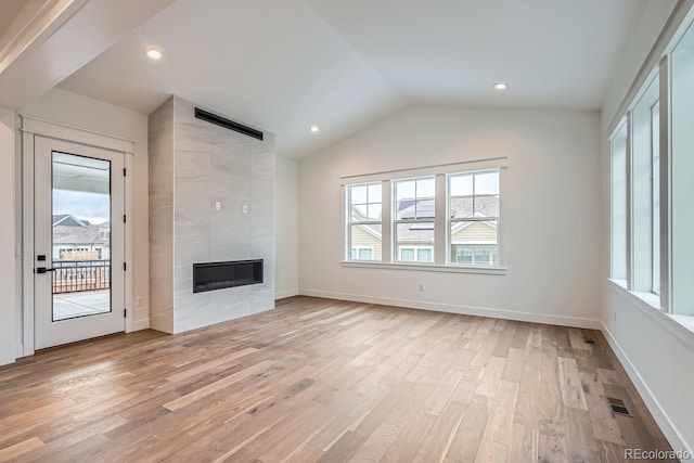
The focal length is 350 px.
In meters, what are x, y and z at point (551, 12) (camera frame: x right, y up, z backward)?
(1.59, 1.70, -2.71)

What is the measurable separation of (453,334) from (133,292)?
410 centimetres

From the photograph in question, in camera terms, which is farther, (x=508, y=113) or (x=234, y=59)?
(x=508, y=113)

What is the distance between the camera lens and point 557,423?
88.7 inches

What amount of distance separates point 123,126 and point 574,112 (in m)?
5.84

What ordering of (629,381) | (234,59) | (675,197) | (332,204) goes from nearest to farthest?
(675,197) < (629,381) < (234,59) < (332,204)

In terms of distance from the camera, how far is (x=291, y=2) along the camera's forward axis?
11.1 ft

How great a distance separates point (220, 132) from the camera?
4.92 metres

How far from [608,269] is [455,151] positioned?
2.62 meters

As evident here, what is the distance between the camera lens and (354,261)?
659cm

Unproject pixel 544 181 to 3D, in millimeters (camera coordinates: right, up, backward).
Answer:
(2750, 693, -4859)

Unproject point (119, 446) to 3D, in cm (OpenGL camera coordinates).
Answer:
(-130, -123, -200)

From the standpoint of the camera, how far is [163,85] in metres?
4.06

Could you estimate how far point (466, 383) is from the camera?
9.43 feet

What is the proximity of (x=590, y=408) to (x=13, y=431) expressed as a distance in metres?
3.77

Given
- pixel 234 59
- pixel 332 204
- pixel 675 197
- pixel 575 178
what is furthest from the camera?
pixel 332 204

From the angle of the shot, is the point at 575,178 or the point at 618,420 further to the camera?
the point at 575,178

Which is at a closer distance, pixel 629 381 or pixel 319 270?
pixel 629 381

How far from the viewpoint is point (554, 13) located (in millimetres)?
2719

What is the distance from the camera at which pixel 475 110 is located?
17.5 ft

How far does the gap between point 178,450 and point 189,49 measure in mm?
3581

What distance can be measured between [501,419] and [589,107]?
409cm

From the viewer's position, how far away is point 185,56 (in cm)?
370
